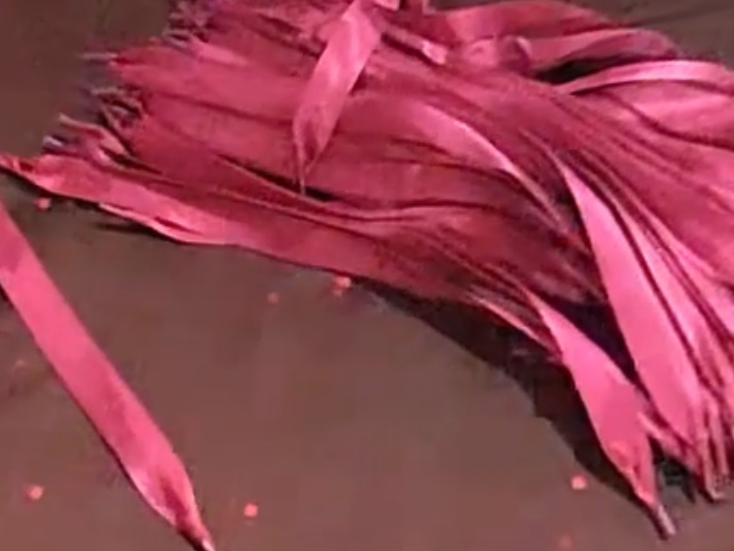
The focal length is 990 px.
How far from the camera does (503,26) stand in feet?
1.620

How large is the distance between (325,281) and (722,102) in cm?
19.0

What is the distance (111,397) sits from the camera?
1.225 ft

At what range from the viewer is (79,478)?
0.361m

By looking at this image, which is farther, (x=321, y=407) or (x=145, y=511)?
(x=321, y=407)

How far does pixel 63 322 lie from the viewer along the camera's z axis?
395mm

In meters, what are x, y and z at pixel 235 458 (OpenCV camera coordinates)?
(-0.052, 0.073, 0.391)

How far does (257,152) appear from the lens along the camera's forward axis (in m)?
0.439

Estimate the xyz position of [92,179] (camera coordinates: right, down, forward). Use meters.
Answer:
(-0.122, -0.043, 0.432)

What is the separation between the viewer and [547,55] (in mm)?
491

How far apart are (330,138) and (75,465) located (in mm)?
176

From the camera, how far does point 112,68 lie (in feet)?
1.498

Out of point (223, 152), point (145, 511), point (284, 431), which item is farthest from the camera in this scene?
point (223, 152)

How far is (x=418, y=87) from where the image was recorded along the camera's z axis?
1.429 feet

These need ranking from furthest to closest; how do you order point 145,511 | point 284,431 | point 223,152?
point 223,152, point 284,431, point 145,511

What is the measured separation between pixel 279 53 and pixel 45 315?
15.8 cm

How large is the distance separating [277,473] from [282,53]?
0.188 m

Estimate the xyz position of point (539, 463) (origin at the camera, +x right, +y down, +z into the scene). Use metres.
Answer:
(0.063, 0.070, 0.387)

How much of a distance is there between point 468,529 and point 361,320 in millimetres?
95

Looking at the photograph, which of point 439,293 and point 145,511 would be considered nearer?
point 145,511

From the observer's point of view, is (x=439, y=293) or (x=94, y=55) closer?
(x=439, y=293)

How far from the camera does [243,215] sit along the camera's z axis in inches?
16.99

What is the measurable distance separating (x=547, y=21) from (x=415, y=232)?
0.141 meters
